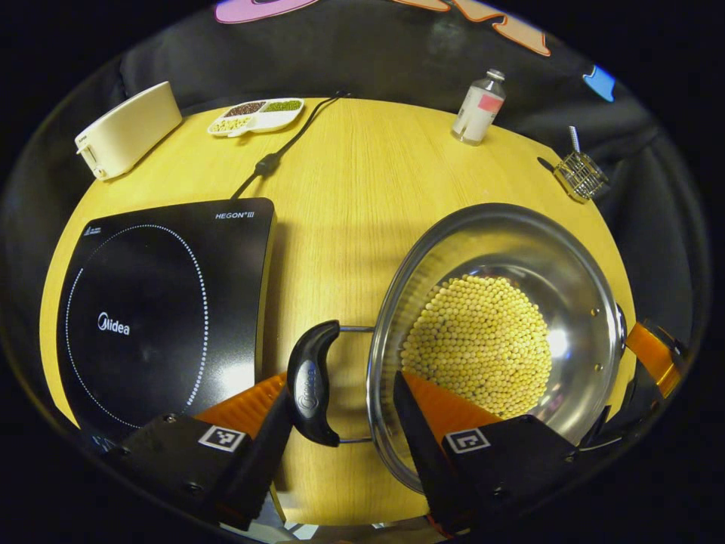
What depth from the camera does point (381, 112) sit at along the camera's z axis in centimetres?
36.0

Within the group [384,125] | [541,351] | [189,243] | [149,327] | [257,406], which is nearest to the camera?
[257,406]

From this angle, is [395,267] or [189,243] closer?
[189,243]

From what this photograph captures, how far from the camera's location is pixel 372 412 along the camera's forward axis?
105mm

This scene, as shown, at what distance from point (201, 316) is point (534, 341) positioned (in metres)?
0.295

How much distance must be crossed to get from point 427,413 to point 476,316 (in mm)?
133

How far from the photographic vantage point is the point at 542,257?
0.617 feet

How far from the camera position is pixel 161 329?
12.2cm

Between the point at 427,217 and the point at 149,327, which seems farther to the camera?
the point at 427,217

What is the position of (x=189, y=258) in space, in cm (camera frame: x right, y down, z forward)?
(-12.9, -1.2, 14.6)

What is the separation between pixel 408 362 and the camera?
17.7 cm

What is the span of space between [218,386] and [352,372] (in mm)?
104

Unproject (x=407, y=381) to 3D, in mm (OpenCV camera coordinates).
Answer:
(27, 74, 128)

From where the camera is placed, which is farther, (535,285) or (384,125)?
(384,125)

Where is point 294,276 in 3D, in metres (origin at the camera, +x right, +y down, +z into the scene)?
(-0.060, 0.005, 0.205)

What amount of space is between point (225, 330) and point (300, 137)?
1.036 ft

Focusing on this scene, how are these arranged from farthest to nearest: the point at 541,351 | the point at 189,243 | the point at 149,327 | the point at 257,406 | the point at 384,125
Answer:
1. the point at 384,125
2. the point at 541,351
3. the point at 189,243
4. the point at 149,327
5. the point at 257,406

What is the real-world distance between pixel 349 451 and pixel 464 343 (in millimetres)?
143

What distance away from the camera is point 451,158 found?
0.320 metres

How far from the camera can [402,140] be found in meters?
0.319

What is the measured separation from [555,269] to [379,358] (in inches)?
8.11

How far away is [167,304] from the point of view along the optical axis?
130 millimetres

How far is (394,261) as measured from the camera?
22.3cm
